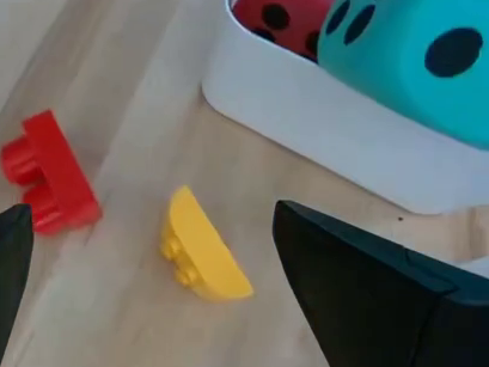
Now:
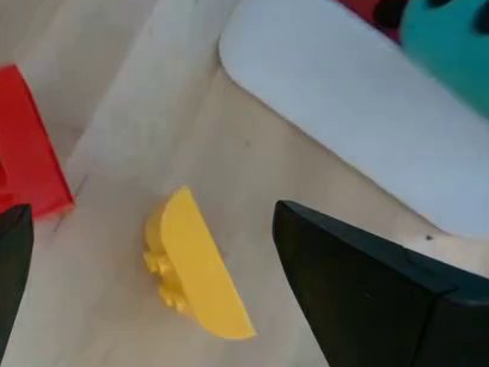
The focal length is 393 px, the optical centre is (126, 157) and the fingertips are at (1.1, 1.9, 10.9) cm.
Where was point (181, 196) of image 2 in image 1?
[182, 192]
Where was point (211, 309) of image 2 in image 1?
[214, 272]
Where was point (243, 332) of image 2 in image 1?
[243, 291]
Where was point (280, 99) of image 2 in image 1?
[253, 119]
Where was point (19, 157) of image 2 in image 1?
[59, 177]
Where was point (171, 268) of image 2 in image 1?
[180, 245]
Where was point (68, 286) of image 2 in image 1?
[102, 277]
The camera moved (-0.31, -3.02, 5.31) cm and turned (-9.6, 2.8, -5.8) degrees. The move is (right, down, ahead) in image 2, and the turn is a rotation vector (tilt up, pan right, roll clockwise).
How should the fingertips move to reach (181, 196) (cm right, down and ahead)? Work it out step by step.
In image 1: (182, 192)
Lens distortion: small
Corrected for the turn = (182, 192) rotated by (9.6, -2.8, 5.8) degrees = (162, 131)
Parallax in y = 131 - 196 = -65 px
Pixels from centre = 131 - 157 = -26 px
Depth = (focal length * move down - pixels from centre * move ahead) / parallax = (393 * (-3.02) - (-26) * 5.31) / (-65) = (-1186.86 - (-138.06)) / (-65) = -1048.8 / (-65) = 16.1 cm
Right of the camera = (x - centre x) * depth / focal length = (181 - 126) * 16.1 / 393 = 2.3 cm
Down from the camera = (y - centre y) * depth / focal length = (196 - 157) * 16.1 / 393 = 1.6 cm
From the fingertips = (right, down, depth) - fingertips = (2.3, 1.6, 16.1) - (1.1, 1.9, 10.9) = (1.2, -0.3, 5.2) cm
Between the fingers? no
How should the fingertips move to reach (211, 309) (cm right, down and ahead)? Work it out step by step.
In image 1: (214, 272)
Lens distortion: small
Corrected for the turn = (214, 272) rotated by (9.6, -2.8, 5.8) degrees = (183, 210)
Parallax in y = 210 - 309 = -99 px
Pixels from centre = 210 - 157 = 53 px
Depth = (focal length * move down - pixels from centre * move ahead) / parallax = (393 * (-3.02) - 53 * 5.31) / (-99) = (-1186.86 - 281.43) / (-99) = -1468.29 / (-99) = 14.8 cm
Right of the camera = (x - centre x) * depth / focal length = (211 - 126) * 14.8 / 393 = 3.2 cm
Down from the camera = (y - centre y) * depth / focal length = (309 - 157) * 14.8 / 393 = 5.7 cm
From the fingertips = (right, down, depth) - fingertips = (3.2, 5.7, 14.8) - (1.1, 1.9, 10.9) = (2.1, 3.8, 3.9) cm
Between the fingers? no
